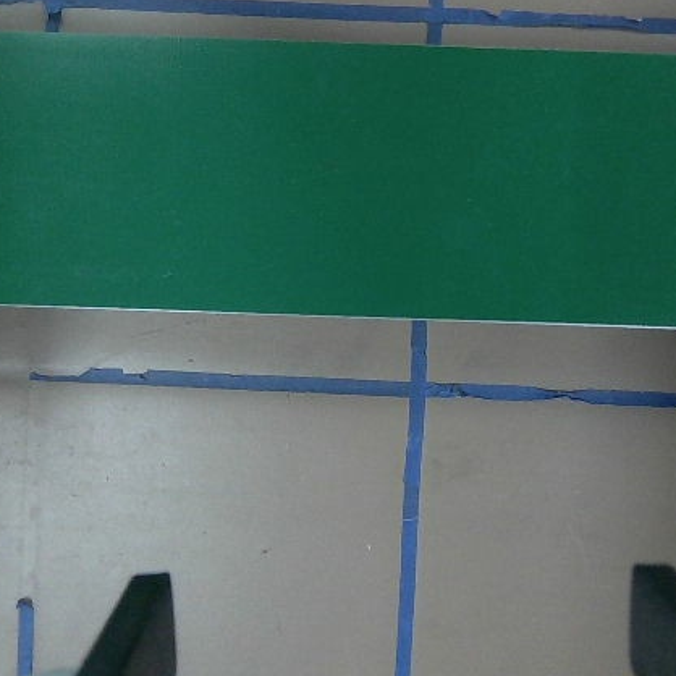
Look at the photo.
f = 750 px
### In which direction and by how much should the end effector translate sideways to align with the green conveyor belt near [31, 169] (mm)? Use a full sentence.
The side-to-side move that centers the gripper on the green conveyor belt near [31, 169] is 183 mm to the left.

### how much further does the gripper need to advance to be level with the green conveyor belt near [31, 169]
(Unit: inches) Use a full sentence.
To be level with the green conveyor belt near [31, 169], the gripper must still advance 10 in.

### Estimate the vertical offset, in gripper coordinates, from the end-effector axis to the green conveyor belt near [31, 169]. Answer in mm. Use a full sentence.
In the tool frame, the vertical correction needed to align with the green conveyor belt near [31, 169] is 109 mm up.

